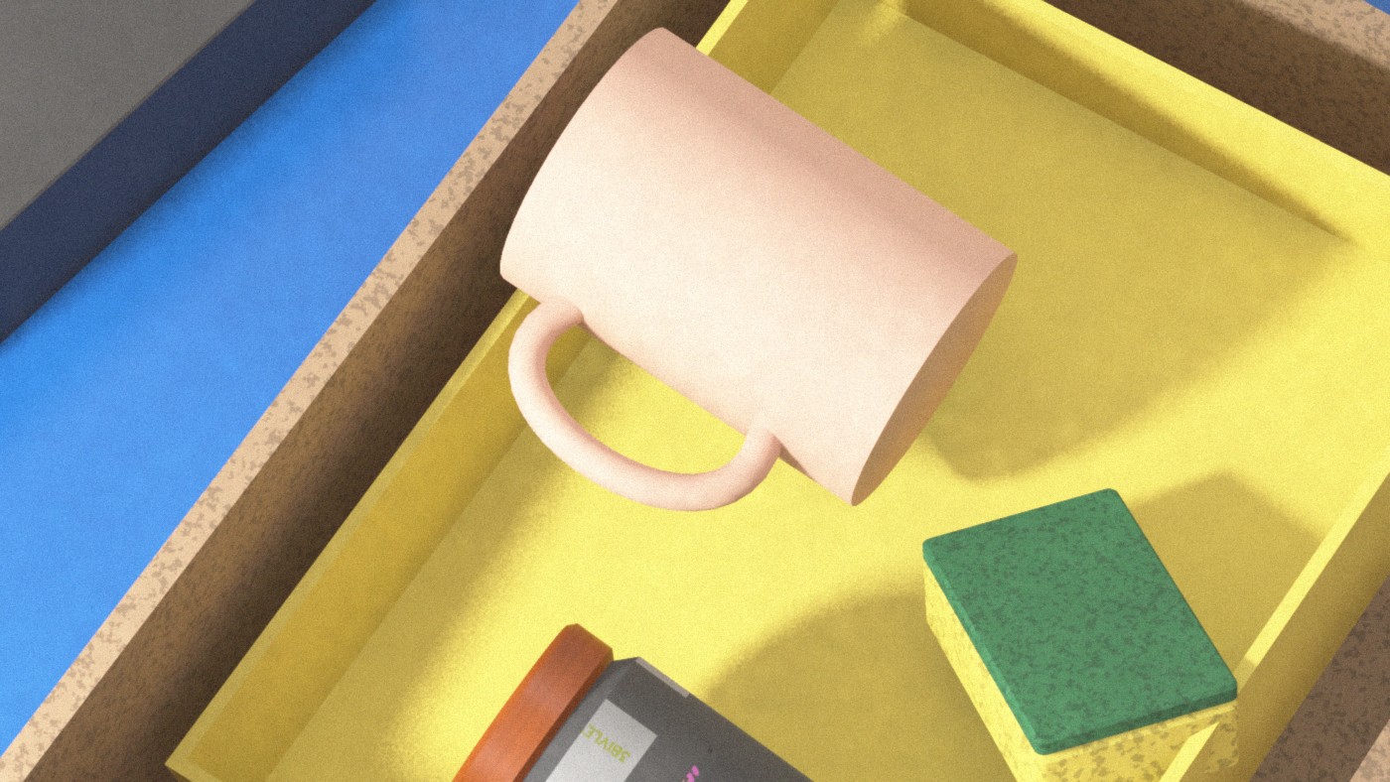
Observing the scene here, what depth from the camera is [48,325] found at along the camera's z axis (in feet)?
4.985

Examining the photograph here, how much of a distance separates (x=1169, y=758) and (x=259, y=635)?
0.270m

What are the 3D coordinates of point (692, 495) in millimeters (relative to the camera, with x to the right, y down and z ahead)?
(-1, 27, 1366)

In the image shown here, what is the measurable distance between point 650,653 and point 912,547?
0.077 meters

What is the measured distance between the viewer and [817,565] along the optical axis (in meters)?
1.426

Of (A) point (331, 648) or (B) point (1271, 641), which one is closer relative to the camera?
(B) point (1271, 641)

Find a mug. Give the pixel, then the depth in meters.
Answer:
(743, 281), 1.357 meters

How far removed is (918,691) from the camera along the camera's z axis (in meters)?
1.403

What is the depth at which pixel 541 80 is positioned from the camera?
1420 millimetres

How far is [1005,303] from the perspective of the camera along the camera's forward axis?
1.449 metres

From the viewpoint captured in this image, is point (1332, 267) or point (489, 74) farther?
point (489, 74)

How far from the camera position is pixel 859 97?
1.487 meters

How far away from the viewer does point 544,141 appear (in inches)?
56.74

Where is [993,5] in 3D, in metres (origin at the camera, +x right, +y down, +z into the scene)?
(0.083, -0.107, 1.447)

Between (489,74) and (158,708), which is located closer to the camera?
(158,708)

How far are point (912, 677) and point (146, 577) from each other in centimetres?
20.9

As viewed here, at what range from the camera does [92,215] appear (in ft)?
4.945

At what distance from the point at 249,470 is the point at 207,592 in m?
0.039
